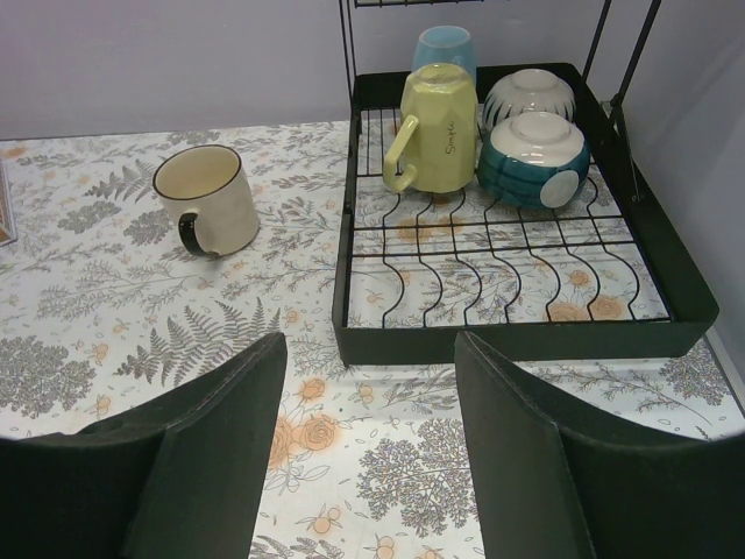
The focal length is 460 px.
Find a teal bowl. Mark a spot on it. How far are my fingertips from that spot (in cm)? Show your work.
Where the fingertips would meet: at (368, 343), depth ≈ 14.9 cm
Teal bowl: at (533, 163), depth ≈ 44.3 cm
Forward = object depth − fingertip depth = 44.3 − 14.9 = 29.4 cm
Right of the fingertips ≈ 15.8 cm
Down from the fingertips ≈ -13.7 cm
Straight-line distance = √(forward² + right² + down²) = √(29.4² + 15.8² + (-13.7)²) = 36.1 cm
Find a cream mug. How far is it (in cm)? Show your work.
Location: (218, 226)
Edges: (189, 149), (224, 254)
Size in the image = √((224 − 189)² + (254 − 149)²) = 111 px
True size ≈ 11.6 cm
Distance = focal length × true size / size in the image = 460 × 11.6 / 111 = 48.1 cm
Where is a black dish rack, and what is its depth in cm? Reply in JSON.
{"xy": [668, 332], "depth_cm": 33.4}
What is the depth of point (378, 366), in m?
0.397
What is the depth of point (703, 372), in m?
0.373
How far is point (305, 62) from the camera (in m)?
0.611
